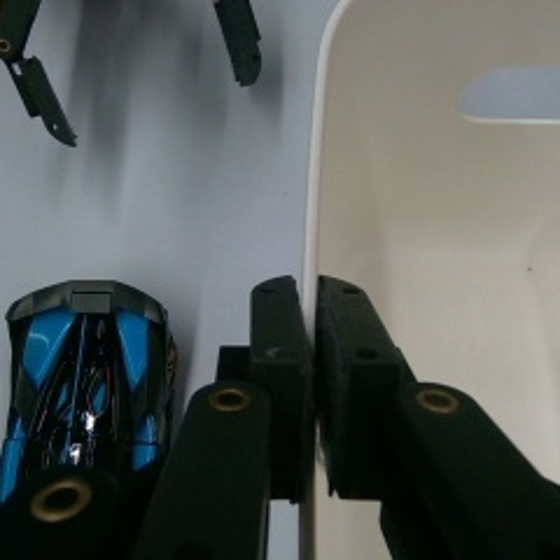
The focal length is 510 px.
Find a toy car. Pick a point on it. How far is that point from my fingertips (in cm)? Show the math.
Where the fingertips would meet: at (291, 309), depth ≈ 11.2 cm
Toy car: at (92, 339), depth ≈ 21.2 cm
Ahead = object depth - fingertip depth = 21.2 - 11.2 = 10.0 cm
Right of the fingertips ≈ -7.6 cm
Down from the fingertips ≈ 1.8 cm
Distance = sqrt(ahead^2 + right^2 + down^2) = sqrt(10.0^2 + (-7.6)^2 + 1.8^2) = 12.7 cm
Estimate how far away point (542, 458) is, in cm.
21.4
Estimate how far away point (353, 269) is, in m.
0.238
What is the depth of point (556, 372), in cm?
22.5
